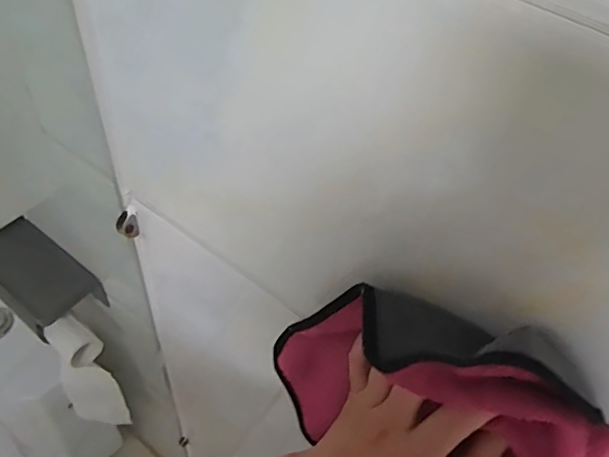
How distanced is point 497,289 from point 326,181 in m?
0.12

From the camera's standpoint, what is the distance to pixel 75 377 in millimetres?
885

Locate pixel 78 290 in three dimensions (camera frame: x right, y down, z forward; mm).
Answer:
(-304, 83, 711)

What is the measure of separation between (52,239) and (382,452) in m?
0.62

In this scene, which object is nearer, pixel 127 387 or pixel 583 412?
pixel 583 412

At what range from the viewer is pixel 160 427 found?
3.118 ft

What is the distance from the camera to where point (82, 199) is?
752 millimetres

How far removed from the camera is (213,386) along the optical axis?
30.20 inches

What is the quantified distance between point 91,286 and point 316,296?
0.47 m

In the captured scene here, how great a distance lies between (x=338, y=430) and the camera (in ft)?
1.15

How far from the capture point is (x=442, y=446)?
296mm

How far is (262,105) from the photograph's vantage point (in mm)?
319

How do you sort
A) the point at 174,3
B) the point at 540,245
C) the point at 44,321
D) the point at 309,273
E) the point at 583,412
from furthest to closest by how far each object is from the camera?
the point at 44,321, the point at 309,273, the point at 174,3, the point at 583,412, the point at 540,245

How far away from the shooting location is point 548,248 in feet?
0.79

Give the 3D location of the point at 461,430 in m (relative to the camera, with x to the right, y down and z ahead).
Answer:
(0.086, 0.110, 0.290)

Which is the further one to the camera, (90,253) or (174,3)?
(90,253)

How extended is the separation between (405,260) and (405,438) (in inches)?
4.06

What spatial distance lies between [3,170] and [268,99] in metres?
1.12

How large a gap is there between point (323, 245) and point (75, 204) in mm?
529

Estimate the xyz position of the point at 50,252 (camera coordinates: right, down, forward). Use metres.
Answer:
(-0.359, 0.033, 0.746)

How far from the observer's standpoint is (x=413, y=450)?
303 mm

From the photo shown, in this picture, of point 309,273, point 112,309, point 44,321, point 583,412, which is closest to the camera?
point 583,412

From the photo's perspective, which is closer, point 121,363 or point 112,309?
point 112,309
